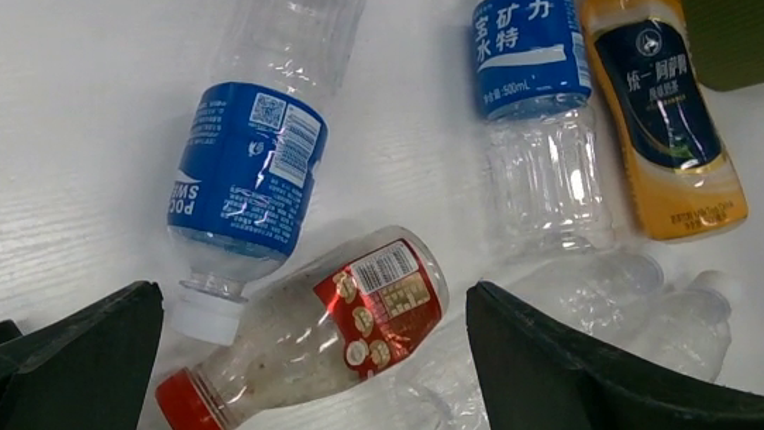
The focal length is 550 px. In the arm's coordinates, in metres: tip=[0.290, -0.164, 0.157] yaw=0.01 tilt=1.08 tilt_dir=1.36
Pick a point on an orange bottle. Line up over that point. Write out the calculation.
Orange bottle: pixel (663, 120)
Going straight down, the gripper lands at: (232, 296)
Offset right in the image ≈ 0.281 m
Offset up in the image ≈ 0.115 m
Image right, in the arm's axes = (cos(yaw), sin(yaw)) = (cos(0.01), sin(0.01)) = (1.000, 0.010)
Image up, in the arm's axes = (-sin(yaw), cos(yaw)) = (-0.010, 1.000)
Move = offset right × image right + offset up × image up = 0.281 × (1.000, 0.010) + 0.115 × (-0.010, 1.000) = (0.280, 0.118) m
Target = tip + move = (0.290, -0.164) + (0.280, 0.118) = (0.570, -0.046) m
Length of the move = √(0.280² + 0.118²) = 0.304 m
Lined up to begin with (within 0.02 m)? 0.304 ≥ 0.02, so no
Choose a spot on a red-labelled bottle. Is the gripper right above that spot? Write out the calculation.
Red-labelled bottle: pixel (353, 317)
Going straight down, the gripper lands at: (232, 296)
Offset right in the image ≈ 0.058 m
Offset up in the image ≈ -0.011 m
Image right, in the arm's axes = (cos(yaw), sin(yaw)) = (cos(0.01), sin(0.01)) = (1.000, 0.010)
Image up, in the arm's axes = (-sin(yaw), cos(yaw)) = (-0.010, 1.000)
Move = offset right × image right + offset up × image up = 0.058 × (1.000, 0.010) + (-0.011) × (-0.010, 1.000) = (0.058, -0.010) m
Target = tip + move = (0.290, -0.164) + (0.058, -0.010) = (0.348, -0.174) m
Length of the move = √(0.058² + (-0.010)²) = 0.059 m
Lined up (within 0.02 m)? 0.059 ≥ 0.02, so no
